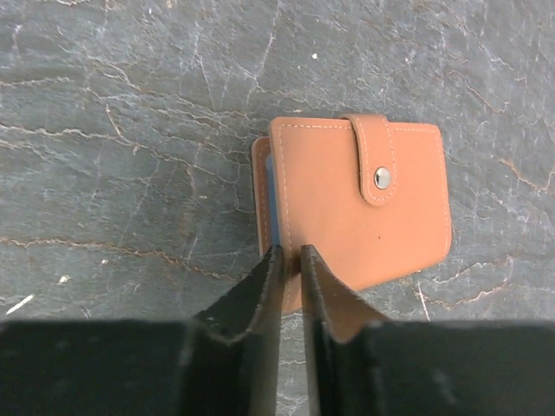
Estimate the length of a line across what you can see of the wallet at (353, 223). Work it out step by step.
True size ≈ 7.4 cm
Edges: (344, 115), (359, 289)
Size in pixels = √((359 − 344)² + (289 − 115)²) = 175 px
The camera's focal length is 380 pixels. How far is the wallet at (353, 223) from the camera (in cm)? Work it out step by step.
Depth = focal length × true size ÷ size in pixels = 380 × 7.4 ÷ 175 = 16.1 cm
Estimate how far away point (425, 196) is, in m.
0.183
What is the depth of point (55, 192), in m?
0.117
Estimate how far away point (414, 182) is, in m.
0.178
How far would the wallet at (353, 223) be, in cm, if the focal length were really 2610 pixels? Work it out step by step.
Depth = focal length × true size ÷ size in pixels = 2610 × 7.4 ÷ 175 = 110.4 cm
